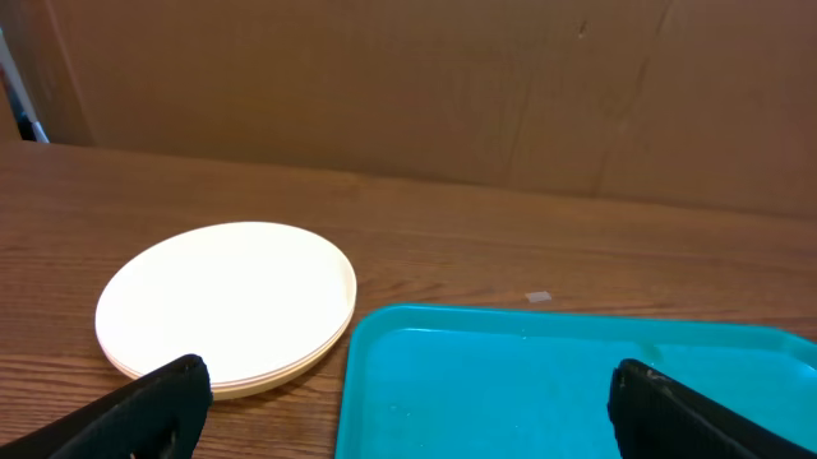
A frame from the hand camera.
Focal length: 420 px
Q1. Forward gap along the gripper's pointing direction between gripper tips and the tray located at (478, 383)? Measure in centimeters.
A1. 15.2 cm

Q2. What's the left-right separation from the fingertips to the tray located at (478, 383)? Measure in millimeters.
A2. 49 mm right

